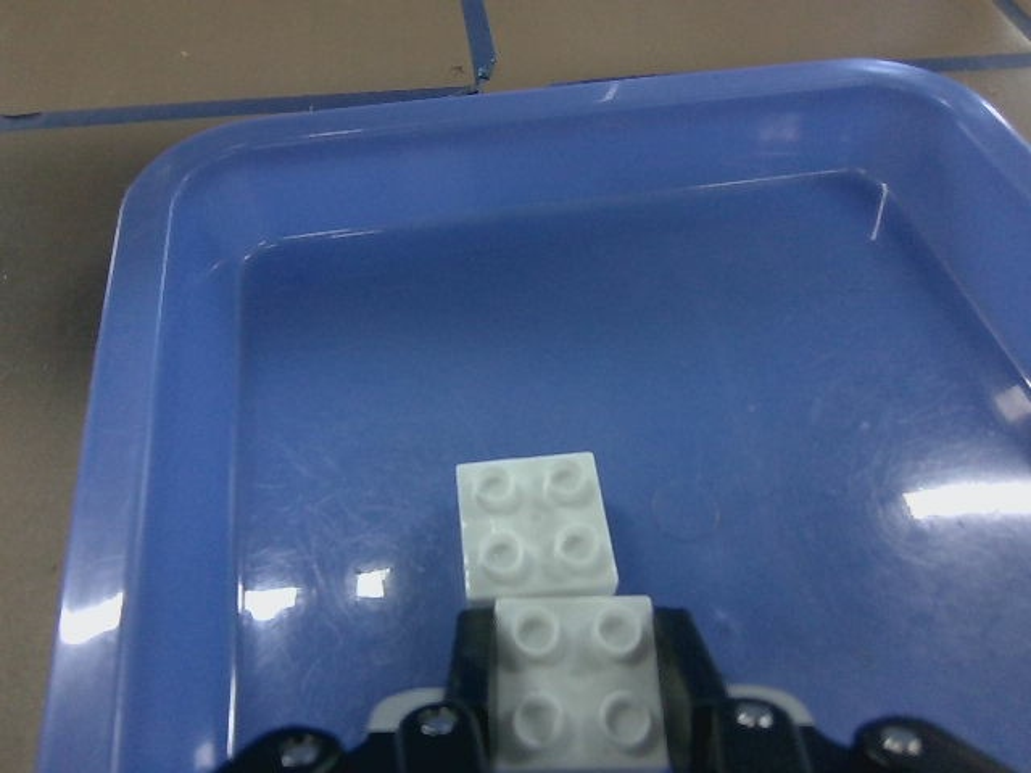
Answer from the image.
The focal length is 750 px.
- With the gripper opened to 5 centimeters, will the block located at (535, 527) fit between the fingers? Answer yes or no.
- yes
